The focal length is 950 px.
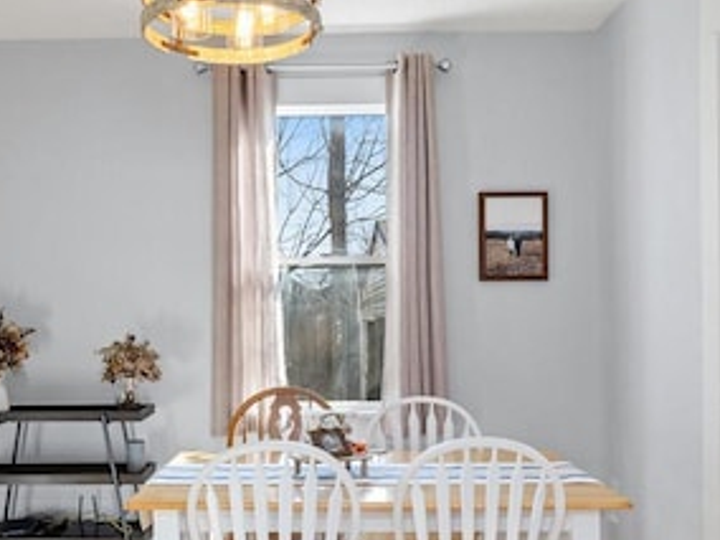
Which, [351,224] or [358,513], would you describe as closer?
[358,513]

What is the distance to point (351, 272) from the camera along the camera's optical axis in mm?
4897

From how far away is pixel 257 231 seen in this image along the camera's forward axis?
15.3 ft

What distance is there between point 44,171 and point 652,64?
9.59 feet

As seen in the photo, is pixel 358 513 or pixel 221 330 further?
pixel 221 330

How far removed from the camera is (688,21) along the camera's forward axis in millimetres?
3681

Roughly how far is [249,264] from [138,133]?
900mm

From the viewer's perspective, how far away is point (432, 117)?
4759mm

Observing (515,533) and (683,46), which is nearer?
(515,533)

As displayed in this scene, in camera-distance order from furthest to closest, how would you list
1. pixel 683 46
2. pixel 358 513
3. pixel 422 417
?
pixel 422 417
pixel 683 46
pixel 358 513

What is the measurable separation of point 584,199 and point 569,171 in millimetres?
159

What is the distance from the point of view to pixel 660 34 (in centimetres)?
398

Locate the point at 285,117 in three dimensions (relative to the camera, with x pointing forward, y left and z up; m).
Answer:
(4.91, 0.39, 0.78)

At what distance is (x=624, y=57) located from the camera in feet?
14.6

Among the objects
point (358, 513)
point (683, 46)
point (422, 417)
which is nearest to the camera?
point (358, 513)

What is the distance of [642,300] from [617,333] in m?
0.42

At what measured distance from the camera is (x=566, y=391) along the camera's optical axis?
481cm

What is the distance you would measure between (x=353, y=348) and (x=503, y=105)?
144 centimetres

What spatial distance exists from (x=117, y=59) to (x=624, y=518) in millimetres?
3332

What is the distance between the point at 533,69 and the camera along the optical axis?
4.88 meters

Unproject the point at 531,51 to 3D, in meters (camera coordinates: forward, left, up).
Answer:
(4.89, -0.85, 1.09)

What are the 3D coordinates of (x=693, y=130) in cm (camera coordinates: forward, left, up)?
(360, -122, 51)

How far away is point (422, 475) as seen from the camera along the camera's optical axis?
3234 mm
